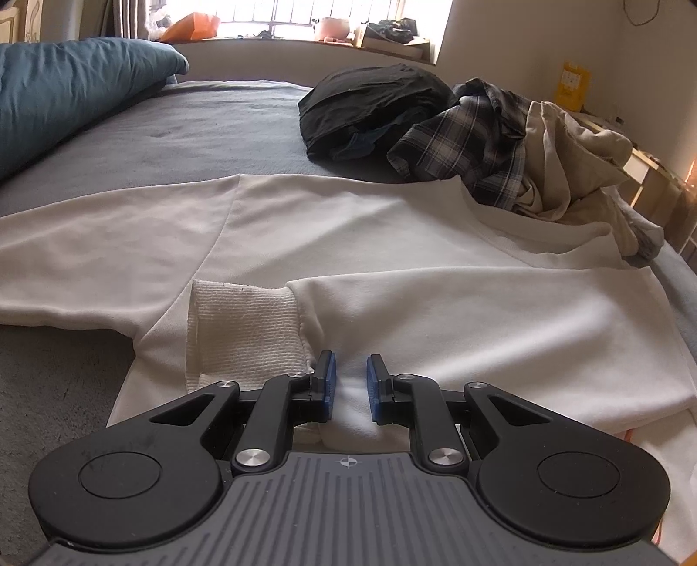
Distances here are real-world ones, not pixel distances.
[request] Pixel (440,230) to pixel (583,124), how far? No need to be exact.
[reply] 1.7 m
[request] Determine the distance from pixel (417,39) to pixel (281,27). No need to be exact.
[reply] 0.9 m
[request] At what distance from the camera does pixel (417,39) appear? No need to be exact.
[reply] 1.4 m
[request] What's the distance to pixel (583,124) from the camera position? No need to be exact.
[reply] 1.2 m
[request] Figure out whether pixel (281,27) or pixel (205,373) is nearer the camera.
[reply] pixel (205,373)
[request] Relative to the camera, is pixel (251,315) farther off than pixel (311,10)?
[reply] no
